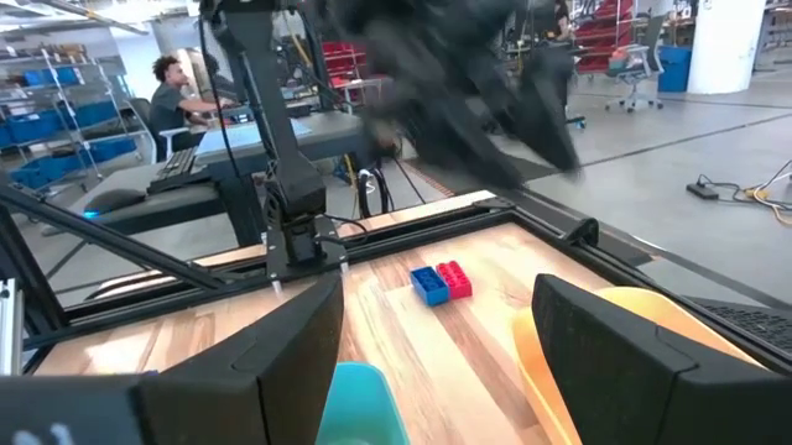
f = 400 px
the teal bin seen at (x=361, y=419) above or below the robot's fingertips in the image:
below
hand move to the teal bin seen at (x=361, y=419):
left by 2 inches; down by 9 inches; forward by 6 inches
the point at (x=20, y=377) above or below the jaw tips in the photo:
below
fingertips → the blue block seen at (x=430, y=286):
17 inches
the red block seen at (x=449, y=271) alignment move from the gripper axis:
right by 2 inches; down by 8 inches
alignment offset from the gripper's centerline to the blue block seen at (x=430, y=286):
right by 1 inch; down by 8 inches
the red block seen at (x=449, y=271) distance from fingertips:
18 inches
